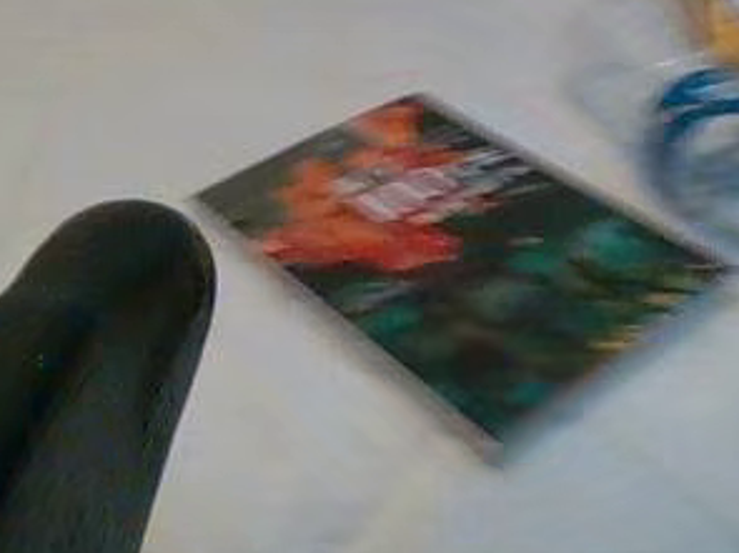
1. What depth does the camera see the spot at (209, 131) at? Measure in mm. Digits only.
559
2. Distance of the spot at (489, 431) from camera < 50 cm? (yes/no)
yes
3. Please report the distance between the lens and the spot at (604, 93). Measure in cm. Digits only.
57.1
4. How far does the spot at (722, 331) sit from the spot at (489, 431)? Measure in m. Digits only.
0.111
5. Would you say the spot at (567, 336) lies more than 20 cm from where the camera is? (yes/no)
yes
